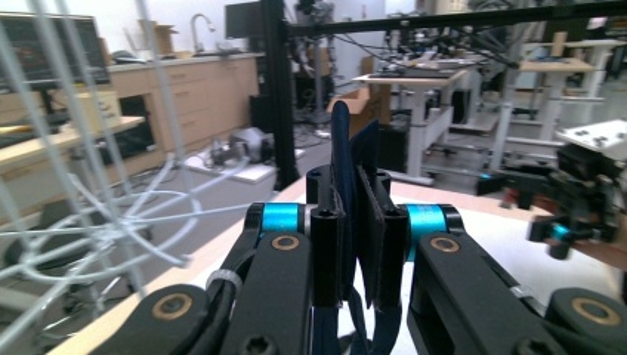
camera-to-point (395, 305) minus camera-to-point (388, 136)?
-2.17 meters

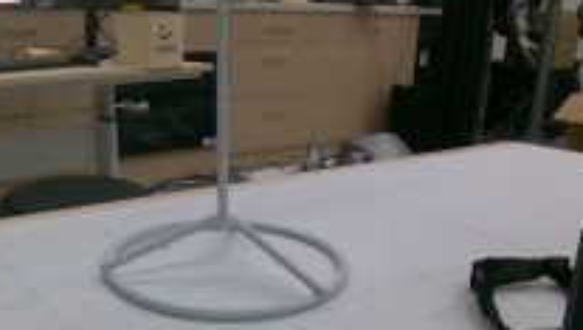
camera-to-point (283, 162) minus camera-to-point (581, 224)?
2.85 meters

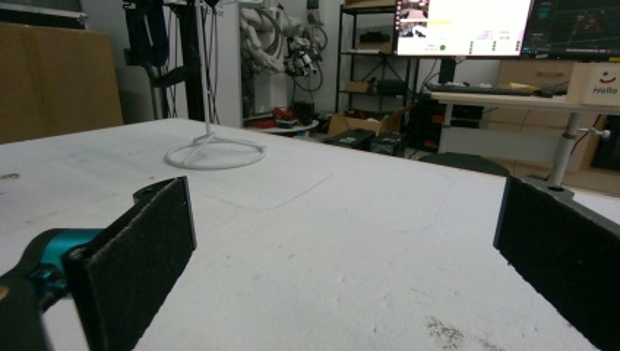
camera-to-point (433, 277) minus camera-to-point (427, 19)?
-1.34 meters

